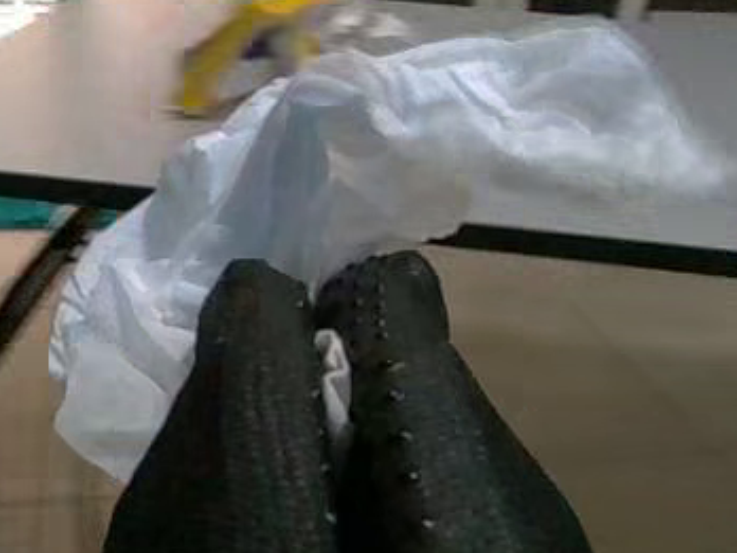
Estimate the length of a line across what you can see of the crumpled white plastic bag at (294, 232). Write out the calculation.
Actual span ≈ 8.9 cm
Edges: (50, 348), (650, 65)
Span in pixels = √((650 − 50)² + (348 − 65)²) = 663 px
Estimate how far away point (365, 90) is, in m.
0.101
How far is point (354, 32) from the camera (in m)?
0.706
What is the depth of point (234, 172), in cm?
11.4
